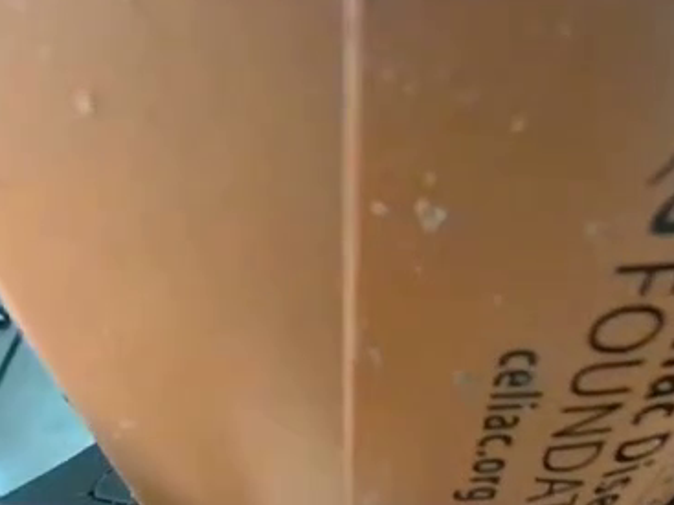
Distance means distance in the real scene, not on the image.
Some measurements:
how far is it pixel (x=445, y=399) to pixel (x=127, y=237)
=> roughly 2.7 centimetres
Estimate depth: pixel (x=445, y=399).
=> roughly 4.6 centimetres
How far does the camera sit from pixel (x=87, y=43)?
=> roughly 3.5 centimetres
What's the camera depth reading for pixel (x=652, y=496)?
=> roughly 5.9 centimetres
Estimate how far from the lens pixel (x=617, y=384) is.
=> roughly 4.6 centimetres
